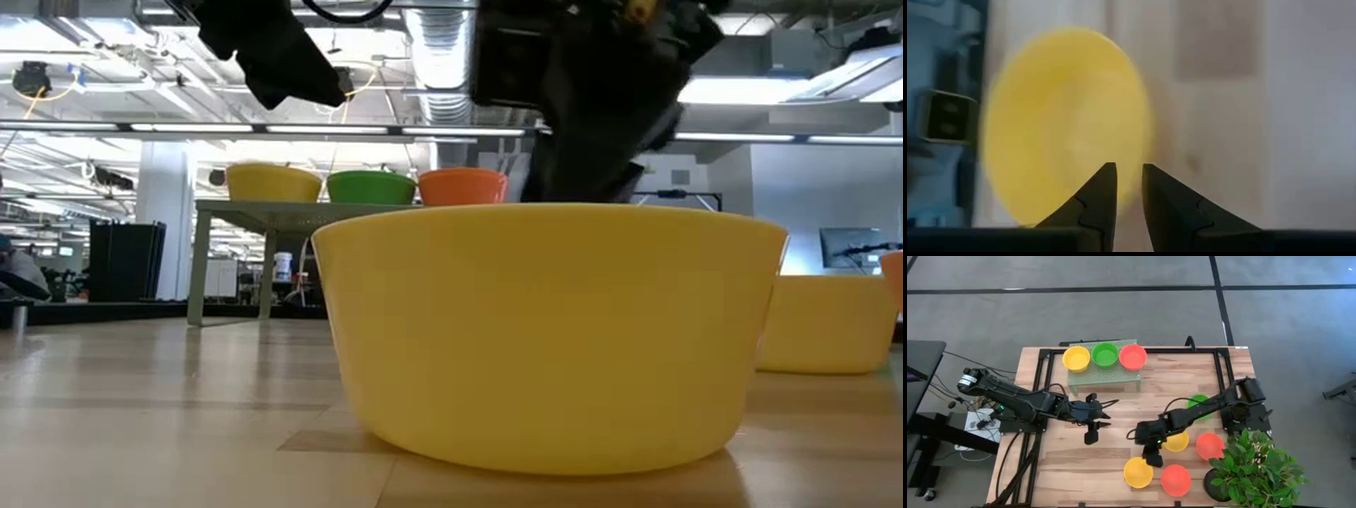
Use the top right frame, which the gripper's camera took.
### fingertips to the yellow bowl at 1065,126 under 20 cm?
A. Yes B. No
A

